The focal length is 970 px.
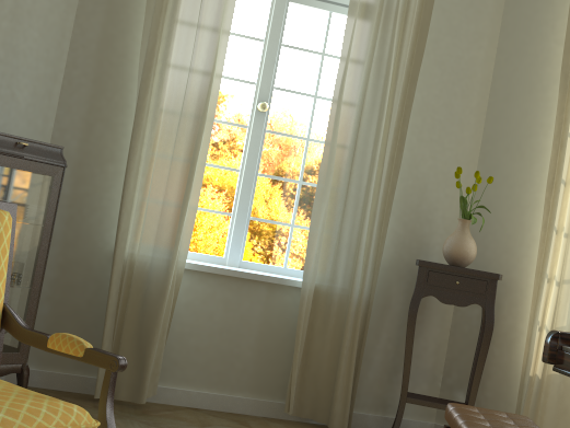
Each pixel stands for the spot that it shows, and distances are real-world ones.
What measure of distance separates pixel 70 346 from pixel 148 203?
2.78 m

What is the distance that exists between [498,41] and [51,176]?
121 inches

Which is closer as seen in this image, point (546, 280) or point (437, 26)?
point (546, 280)

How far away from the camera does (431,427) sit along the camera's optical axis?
20.6ft

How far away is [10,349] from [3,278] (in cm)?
199

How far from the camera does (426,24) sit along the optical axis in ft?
19.8

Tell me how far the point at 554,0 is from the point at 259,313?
109 inches

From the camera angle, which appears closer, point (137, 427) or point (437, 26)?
point (137, 427)

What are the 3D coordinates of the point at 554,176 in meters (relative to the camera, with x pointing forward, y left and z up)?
(5.89, -1.65, 0.23)

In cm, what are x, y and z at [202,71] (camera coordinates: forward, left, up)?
(573, 48, 84)

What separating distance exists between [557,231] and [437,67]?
52.3 inches

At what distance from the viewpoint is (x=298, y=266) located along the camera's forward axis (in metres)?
6.42

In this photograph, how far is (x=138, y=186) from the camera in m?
5.75

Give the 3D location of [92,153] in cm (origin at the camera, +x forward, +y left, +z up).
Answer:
(582, 115, 36)

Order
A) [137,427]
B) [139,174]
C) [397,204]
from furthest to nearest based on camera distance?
[397,204], [139,174], [137,427]

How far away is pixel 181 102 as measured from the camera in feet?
18.9

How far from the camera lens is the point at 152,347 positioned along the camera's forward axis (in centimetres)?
563

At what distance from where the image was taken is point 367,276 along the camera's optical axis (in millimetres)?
5974

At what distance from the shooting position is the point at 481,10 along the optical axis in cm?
632

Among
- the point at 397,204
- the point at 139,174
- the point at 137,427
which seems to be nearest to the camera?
the point at 137,427

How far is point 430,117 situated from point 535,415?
1.96 metres

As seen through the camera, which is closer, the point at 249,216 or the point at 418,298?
the point at 418,298

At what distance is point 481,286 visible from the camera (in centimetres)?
581
